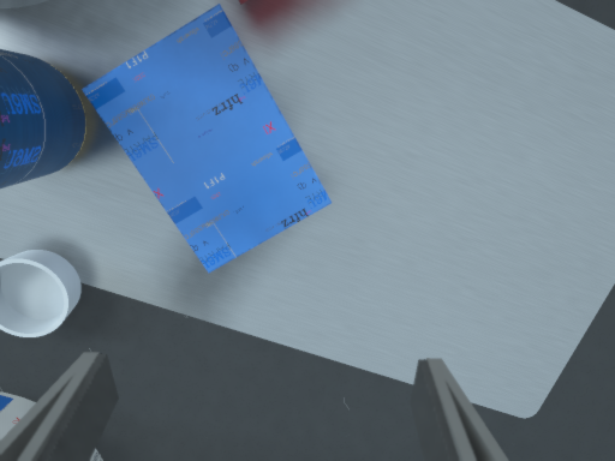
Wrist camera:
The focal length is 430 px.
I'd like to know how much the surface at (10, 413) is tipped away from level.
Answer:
78 deg
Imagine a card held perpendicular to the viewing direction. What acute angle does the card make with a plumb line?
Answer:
74 deg
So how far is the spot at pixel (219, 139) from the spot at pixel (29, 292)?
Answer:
126 millimeters
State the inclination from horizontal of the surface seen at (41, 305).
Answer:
0 deg
